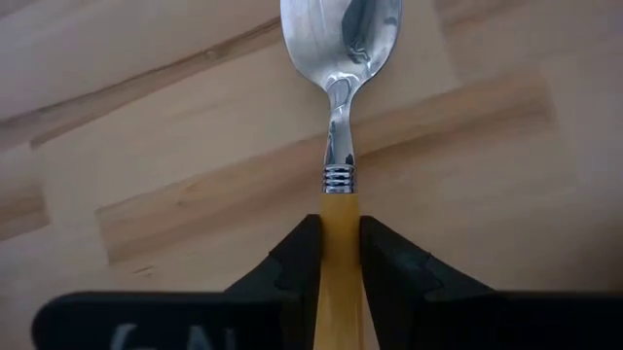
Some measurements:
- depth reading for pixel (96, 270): 15.2 cm
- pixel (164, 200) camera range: 14.4 cm
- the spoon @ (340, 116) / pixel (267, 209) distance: 5.3 cm
